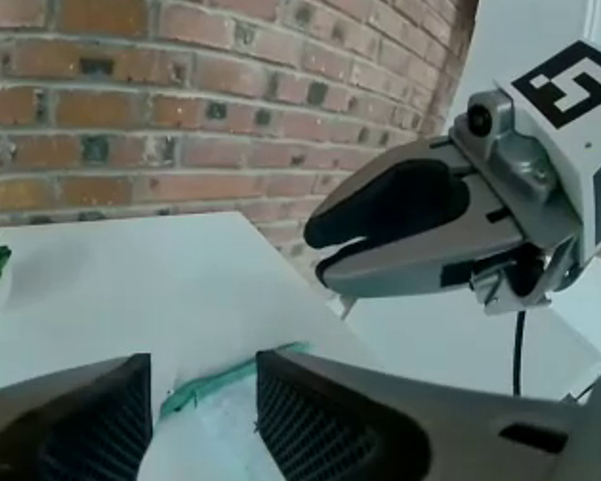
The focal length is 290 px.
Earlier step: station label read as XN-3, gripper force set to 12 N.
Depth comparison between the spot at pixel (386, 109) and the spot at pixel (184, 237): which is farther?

Farther: the spot at pixel (386, 109)

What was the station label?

The station label was XN-3.

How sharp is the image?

Somewhat soft and blurry

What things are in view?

Robot grippers, a white table, a brick wall, a clear item with a green edge, a black cable

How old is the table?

I can't tell the table's age from a photo.

